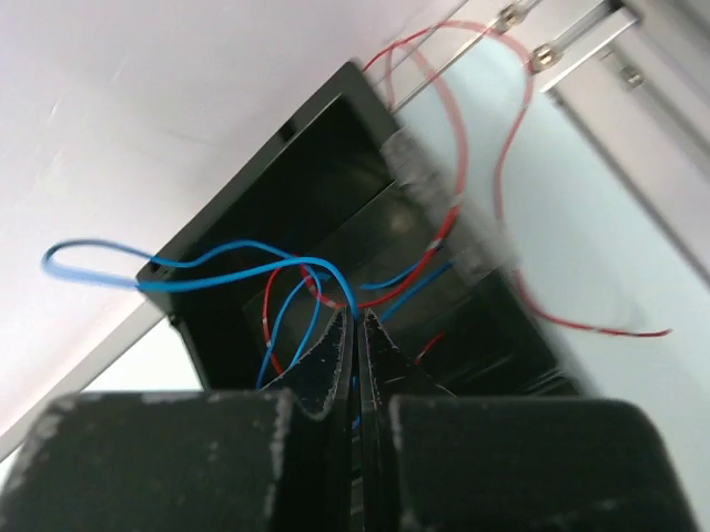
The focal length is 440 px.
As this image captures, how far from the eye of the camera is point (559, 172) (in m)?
0.189

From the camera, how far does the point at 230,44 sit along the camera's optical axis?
189mm

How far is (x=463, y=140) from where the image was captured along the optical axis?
20.9 cm

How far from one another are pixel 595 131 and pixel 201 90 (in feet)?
0.593

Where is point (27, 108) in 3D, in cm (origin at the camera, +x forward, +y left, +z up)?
(17.1, 13.3, 6.4)

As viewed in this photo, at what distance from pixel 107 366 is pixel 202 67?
0.874 ft

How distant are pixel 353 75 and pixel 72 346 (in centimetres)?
33.8

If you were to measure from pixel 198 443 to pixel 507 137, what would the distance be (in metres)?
0.201

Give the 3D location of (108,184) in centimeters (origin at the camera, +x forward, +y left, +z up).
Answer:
(22.5, 13.2, 4.4)

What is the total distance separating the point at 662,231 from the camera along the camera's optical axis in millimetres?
172

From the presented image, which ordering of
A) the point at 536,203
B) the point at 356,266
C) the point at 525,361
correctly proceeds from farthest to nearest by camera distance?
1. the point at 356,266
2. the point at 536,203
3. the point at 525,361

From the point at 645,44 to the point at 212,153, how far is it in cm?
21.7

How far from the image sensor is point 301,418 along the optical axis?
0.039 metres

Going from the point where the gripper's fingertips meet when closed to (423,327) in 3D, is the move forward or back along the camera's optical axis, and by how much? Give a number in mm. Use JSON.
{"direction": "forward", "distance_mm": 56}

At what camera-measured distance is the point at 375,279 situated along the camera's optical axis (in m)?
0.221

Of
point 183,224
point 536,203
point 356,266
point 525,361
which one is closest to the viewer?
point 525,361

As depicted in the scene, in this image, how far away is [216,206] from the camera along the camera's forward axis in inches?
7.06

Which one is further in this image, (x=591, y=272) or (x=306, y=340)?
(x=306, y=340)

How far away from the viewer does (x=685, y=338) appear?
0.162 metres

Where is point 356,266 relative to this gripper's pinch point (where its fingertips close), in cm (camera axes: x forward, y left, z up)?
(7.7, 0.1, 1.8)

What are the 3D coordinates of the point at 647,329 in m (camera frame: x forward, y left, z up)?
(0.168, -0.112, -0.024)

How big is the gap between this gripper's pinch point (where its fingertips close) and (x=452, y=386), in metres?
0.074

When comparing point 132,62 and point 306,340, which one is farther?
point 306,340

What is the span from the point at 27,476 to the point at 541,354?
0.109 metres

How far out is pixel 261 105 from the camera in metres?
0.228

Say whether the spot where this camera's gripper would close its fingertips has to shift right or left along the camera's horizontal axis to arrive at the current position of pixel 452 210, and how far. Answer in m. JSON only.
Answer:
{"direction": "right", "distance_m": 0.027}
